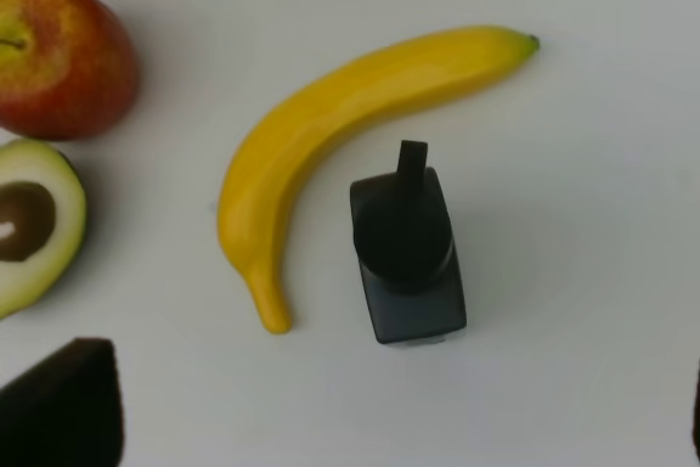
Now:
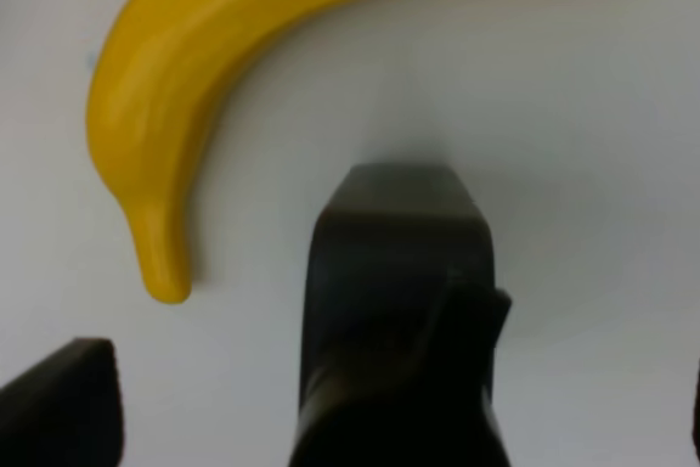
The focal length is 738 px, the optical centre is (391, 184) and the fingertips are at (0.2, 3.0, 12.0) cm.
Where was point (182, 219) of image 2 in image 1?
[279, 278]
